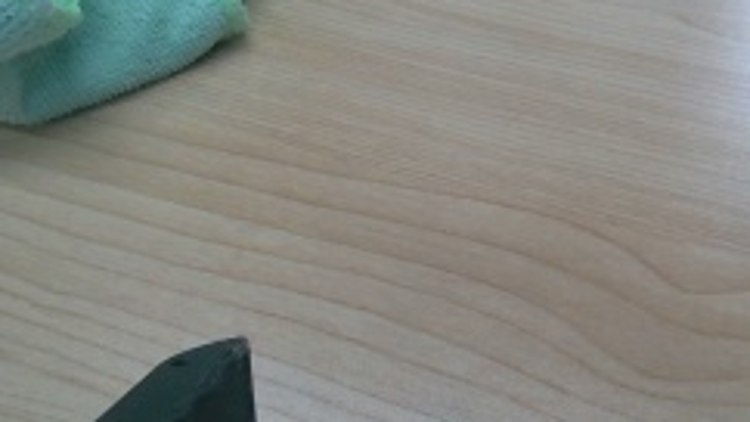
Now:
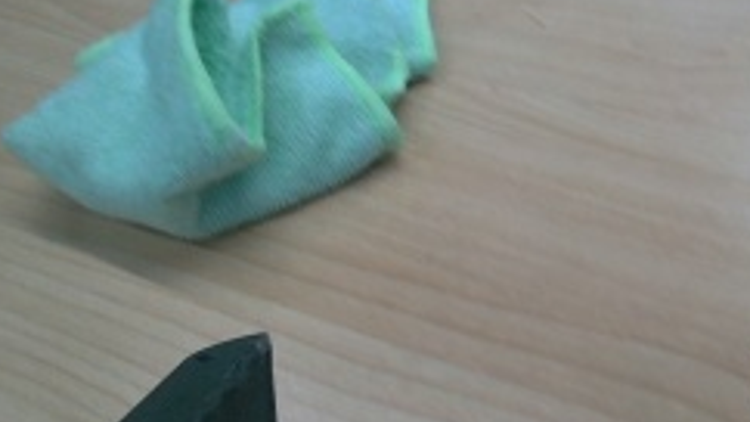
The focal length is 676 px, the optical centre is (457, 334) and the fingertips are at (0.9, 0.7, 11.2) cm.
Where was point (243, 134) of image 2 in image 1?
out of view
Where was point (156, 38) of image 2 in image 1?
out of view
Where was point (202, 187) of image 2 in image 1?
[17, 62]
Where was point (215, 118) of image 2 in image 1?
out of view
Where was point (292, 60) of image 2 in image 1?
out of view
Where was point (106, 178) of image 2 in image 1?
out of view
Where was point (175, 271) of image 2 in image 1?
[4, 160]
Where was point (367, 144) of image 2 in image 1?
[207, 20]
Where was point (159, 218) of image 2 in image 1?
out of view
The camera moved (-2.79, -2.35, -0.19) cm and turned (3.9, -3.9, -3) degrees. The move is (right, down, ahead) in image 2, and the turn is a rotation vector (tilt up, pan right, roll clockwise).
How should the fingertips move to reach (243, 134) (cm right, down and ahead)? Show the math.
Match in image 1: out of view, so can't triangulate
Depth ≈ 18.1 cm
Right of the camera = (x - centre x) · depth / focal length = (243 - 457) · 18.1 / 676 = -5.7 cm
Down from the camera = (y - centre y) · depth / focal length = (134 - 334) · 18.1 / 676 = -5.4 cm
From the fingertips = (right, down, depth) - fingertips = (-5.7, -5.4, 18.1) - (0.9, 0.7, 11.2) = (-6.6, -6.1, 6.9) cm
Between the fingers? no
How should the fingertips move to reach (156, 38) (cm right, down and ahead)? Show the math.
Match in image 1: out of view, so can't triangulate
Depth ≈ 19.2 cm
Right of the camera = (x - centre x) · depth / focal length = (156 - 457) · 19.2 / 676 = -8.5 cm
Down from the camera = (y - centre y) · depth / focal length = (38 - 334) · 19.2 / 676 = -8.4 cm
From the fingertips = (right, down, depth) - fingertips = (-8.5, -8.4, 19.2) - (0.9, 0.7, 11.2) = (-9.4, -9.1, 8.0) cm
Between the fingers? no
